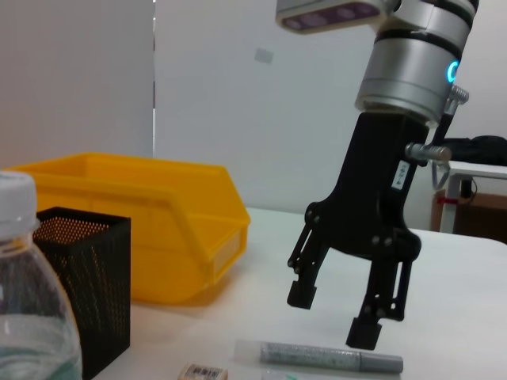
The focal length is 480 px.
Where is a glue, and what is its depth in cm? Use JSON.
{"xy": [317, 357], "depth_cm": 36.8}
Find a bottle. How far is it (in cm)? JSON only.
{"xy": [32, 301], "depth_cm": 17.7}
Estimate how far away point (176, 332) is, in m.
0.418
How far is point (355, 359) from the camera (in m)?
0.365
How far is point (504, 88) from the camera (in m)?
2.356
